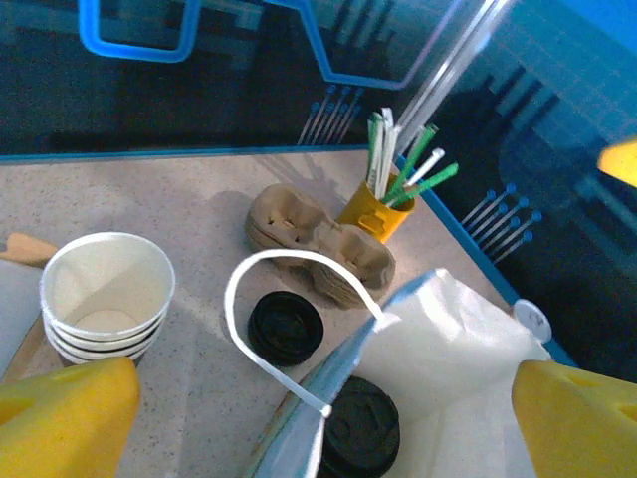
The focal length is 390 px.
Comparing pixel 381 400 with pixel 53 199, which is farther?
pixel 53 199

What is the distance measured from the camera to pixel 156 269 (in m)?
0.322

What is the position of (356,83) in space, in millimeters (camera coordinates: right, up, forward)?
(74, 298, 743)

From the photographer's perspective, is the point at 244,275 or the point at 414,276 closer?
the point at 244,275

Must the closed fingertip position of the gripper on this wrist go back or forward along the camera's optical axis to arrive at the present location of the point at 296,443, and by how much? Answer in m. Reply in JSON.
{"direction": "forward", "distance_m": 0.096}

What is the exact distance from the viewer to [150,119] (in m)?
0.576

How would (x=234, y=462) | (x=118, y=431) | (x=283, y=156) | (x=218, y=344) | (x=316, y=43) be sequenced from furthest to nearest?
(x=283, y=156) → (x=316, y=43) → (x=218, y=344) → (x=234, y=462) → (x=118, y=431)

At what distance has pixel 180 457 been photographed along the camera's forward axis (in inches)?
14.48

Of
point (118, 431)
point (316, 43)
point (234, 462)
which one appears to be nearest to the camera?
point (118, 431)

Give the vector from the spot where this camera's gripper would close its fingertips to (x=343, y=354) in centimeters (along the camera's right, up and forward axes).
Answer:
(1.4, -3.6, 14.2)

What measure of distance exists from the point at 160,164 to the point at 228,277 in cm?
22.0

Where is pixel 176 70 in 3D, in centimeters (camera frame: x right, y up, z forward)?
(-19.8, 23.5, 53.7)

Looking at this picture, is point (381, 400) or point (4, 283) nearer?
point (381, 400)

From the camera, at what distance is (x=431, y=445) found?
336 mm

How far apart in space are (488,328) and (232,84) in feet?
1.686

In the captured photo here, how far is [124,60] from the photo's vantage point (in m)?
0.491

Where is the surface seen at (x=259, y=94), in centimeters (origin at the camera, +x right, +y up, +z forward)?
(-9.9, 24.1, 64.6)

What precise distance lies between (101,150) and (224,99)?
0.661 feet

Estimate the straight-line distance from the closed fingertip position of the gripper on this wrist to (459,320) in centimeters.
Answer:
22.0

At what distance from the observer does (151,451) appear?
0.361 m

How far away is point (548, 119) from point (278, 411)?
2.209 ft

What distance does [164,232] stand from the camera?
52.1cm

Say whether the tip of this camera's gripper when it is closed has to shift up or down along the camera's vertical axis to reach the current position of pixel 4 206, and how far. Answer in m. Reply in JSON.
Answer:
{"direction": "up", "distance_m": 0.071}

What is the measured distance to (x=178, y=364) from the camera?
42.1 cm

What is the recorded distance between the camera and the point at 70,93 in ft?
1.601

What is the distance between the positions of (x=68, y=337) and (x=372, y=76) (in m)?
0.678

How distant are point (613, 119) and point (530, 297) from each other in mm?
349
